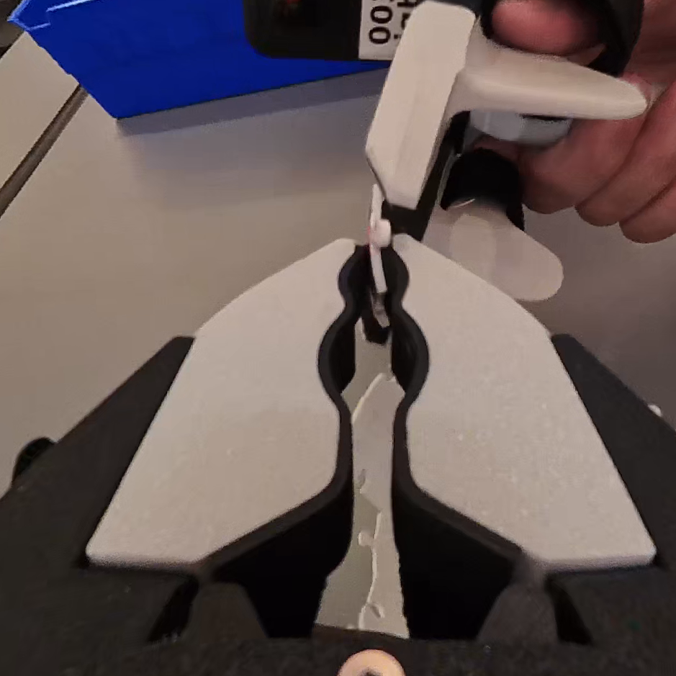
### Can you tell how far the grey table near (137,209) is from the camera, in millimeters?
425 mm.

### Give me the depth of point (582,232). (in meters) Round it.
Depth: 0.29 m.

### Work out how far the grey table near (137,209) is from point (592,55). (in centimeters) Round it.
It's about 35 cm.

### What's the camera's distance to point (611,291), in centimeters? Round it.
Its depth is about 27 cm.

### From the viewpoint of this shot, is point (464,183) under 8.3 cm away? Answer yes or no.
no

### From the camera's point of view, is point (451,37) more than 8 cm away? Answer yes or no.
yes

